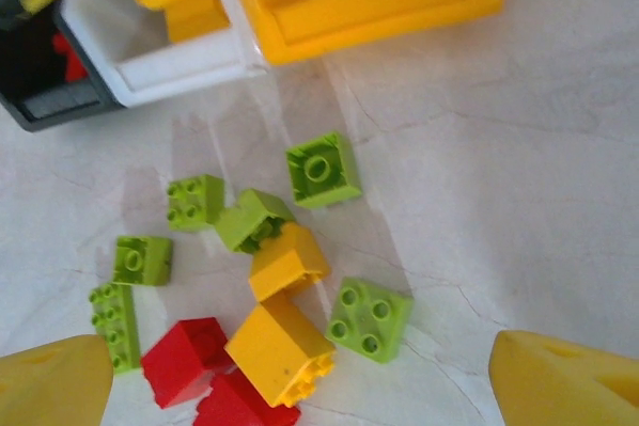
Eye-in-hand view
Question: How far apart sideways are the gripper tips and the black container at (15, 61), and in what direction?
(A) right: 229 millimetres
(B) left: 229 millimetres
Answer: (B)

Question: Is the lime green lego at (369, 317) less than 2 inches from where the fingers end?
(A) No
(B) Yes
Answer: (A)

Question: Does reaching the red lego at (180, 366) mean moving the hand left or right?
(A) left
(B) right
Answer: (A)

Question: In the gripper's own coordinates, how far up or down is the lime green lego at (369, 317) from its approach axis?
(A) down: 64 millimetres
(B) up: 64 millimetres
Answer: (A)

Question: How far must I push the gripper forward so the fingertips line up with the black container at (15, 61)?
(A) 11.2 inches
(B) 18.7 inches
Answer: (A)

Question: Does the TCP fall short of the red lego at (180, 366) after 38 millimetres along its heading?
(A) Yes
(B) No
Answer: (A)

